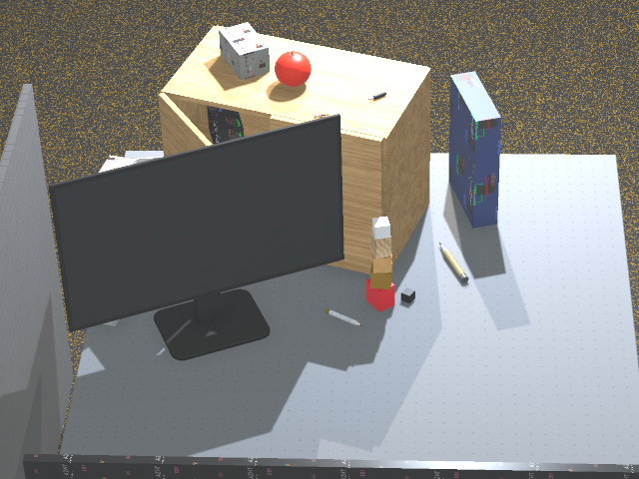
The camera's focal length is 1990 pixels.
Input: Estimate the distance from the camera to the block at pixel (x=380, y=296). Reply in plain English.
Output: Looking through the camera, the block at pixel (x=380, y=296) is about 4.26 metres away.
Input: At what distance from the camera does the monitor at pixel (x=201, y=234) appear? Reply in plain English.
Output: Measured from the camera, the monitor at pixel (x=201, y=234) is 4.10 metres away.
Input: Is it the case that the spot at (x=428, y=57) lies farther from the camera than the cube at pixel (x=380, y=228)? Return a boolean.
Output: true
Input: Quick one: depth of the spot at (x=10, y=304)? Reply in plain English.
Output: By my estimate, the spot at (x=10, y=304) is 4.48 metres from the camera.
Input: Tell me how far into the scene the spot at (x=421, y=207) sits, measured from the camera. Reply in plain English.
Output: The spot at (x=421, y=207) sits 4.53 metres from the camera.
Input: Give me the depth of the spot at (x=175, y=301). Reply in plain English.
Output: The camera is separated from the spot at (x=175, y=301) by 4.19 metres.
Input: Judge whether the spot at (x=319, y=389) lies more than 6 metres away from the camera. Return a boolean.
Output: false
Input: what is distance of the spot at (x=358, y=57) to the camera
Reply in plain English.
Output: In camera coordinates, the spot at (x=358, y=57) has a depth of 4.40 metres.
